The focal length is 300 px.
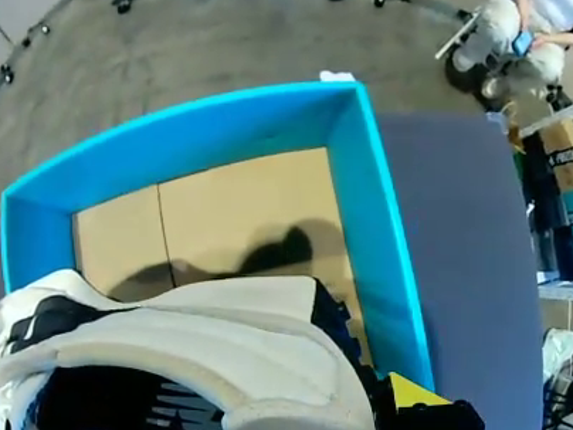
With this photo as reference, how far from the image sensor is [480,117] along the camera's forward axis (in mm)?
403

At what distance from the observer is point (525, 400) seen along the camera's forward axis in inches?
12.44

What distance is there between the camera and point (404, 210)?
1.191 ft

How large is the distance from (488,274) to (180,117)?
16.96 inches

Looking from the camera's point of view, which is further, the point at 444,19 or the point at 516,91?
the point at 444,19

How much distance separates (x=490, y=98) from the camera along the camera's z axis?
124.5 cm

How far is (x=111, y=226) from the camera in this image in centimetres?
33.4

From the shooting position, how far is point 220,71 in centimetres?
124.7

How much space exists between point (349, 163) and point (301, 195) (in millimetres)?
84

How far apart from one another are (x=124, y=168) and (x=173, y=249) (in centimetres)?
11.2

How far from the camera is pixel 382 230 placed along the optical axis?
0.23 m

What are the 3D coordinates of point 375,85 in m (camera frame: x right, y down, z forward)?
(0.371, -0.615, 1.262)

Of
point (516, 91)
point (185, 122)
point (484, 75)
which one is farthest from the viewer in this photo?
point (484, 75)

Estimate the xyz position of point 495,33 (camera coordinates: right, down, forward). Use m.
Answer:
(0.728, -0.772, 0.803)

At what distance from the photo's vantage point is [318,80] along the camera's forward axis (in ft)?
4.11

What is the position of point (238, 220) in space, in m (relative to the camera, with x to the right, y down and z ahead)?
(-0.055, 0.005, 0.343)

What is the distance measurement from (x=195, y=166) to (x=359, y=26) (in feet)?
4.80

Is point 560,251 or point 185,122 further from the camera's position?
point 560,251

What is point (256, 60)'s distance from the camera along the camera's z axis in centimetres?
126.4

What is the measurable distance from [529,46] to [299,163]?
1.26m

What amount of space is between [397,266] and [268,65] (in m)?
1.29

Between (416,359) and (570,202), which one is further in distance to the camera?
(570,202)

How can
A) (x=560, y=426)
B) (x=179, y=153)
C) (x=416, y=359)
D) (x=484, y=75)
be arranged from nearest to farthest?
(x=416, y=359) → (x=179, y=153) → (x=560, y=426) → (x=484, y=75)
